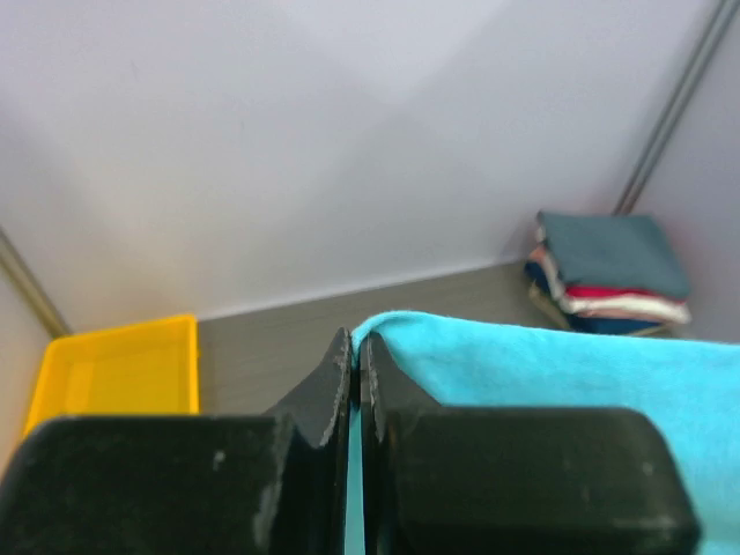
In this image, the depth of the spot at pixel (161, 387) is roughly 775mm.
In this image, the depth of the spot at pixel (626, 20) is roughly 726mm.
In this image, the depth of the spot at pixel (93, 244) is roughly 737mm.
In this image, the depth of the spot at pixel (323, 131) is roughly 717mm.
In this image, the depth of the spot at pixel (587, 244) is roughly 828mm.
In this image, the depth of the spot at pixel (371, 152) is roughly 769mm.
